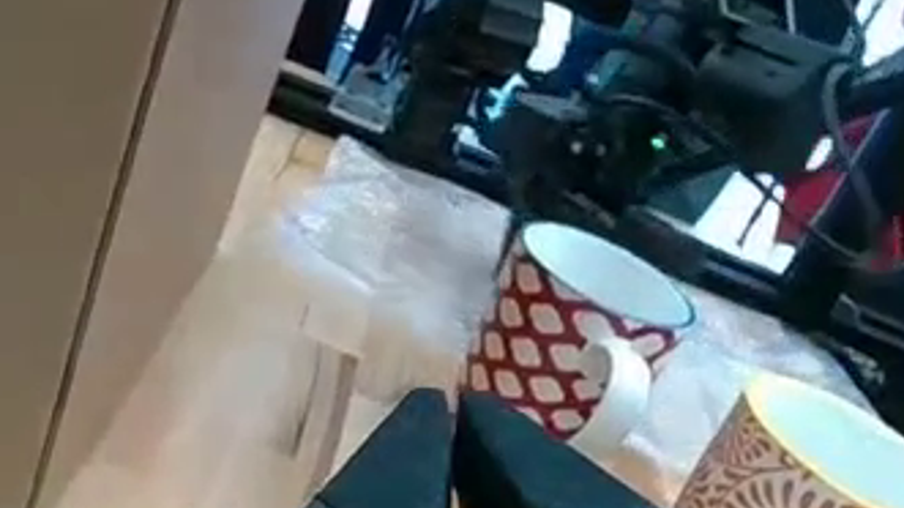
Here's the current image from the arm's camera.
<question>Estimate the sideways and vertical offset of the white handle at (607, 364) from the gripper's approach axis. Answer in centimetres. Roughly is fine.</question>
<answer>Right by 8 centimetres and down by 9 centimetres.</answer>
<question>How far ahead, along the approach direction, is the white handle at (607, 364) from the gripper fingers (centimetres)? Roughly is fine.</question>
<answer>Approx. 22 centimetres.</answer>
